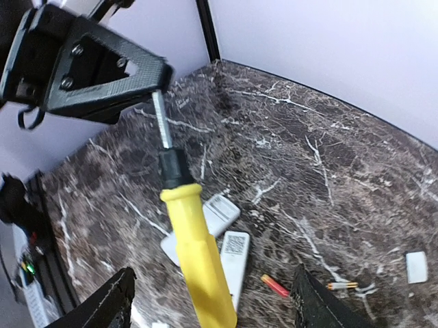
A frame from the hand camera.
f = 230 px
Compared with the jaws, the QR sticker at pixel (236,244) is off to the right.
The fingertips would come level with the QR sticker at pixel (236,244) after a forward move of 18 cm.
